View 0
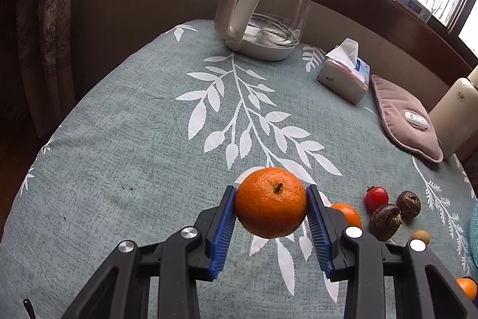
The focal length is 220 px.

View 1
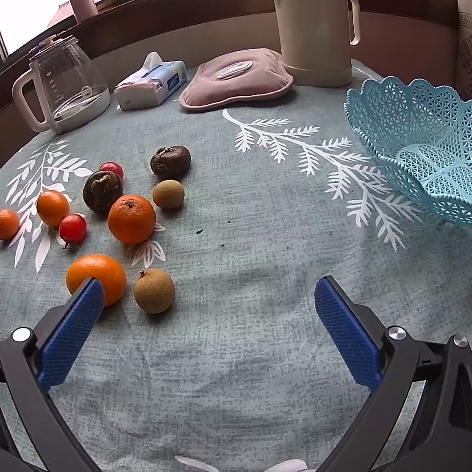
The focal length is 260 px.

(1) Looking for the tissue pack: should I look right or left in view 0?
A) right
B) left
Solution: A)
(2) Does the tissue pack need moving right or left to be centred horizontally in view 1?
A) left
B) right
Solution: B)
